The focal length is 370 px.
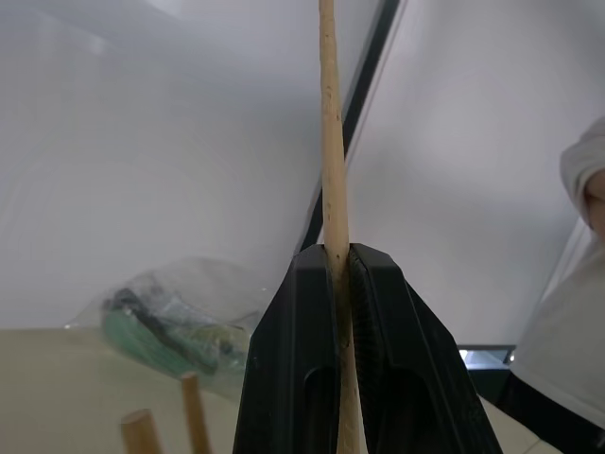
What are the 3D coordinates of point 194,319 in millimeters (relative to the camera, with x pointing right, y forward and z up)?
(-134, 456, -113)

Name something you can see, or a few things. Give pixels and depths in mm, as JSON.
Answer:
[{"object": "upright chopstick", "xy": [333, 189], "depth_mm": 99}]

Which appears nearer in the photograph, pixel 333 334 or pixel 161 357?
pixel 333 334

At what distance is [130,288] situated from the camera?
0.471 metres

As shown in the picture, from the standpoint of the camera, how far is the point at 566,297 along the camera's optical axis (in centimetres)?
86.9

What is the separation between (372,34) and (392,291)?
98.4 centimetres

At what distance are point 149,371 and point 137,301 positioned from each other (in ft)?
0.278

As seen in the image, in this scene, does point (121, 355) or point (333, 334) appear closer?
point (333, 334)

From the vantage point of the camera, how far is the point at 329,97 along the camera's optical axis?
0.106m

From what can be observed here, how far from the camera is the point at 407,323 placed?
0.065 meters

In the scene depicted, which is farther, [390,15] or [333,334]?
[390,15]

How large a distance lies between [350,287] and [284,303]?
0.024 meters

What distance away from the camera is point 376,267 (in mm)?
77

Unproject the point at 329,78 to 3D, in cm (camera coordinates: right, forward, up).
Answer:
(0.8, 10.8, 4.3)

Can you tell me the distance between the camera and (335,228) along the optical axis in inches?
3.76

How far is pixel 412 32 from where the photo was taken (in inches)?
37.63

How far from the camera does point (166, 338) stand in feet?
1.415
